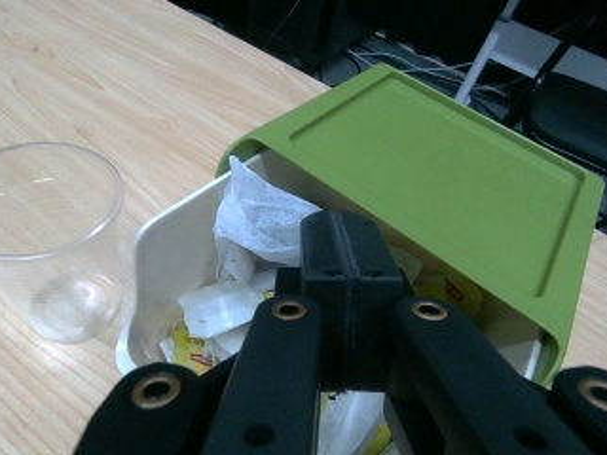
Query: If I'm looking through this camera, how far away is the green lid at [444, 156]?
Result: 0.203 m
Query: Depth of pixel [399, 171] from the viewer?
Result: 0.185 m
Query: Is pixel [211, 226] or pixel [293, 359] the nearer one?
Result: pixel [293, 359]
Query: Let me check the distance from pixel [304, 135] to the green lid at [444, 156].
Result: 0.071 m
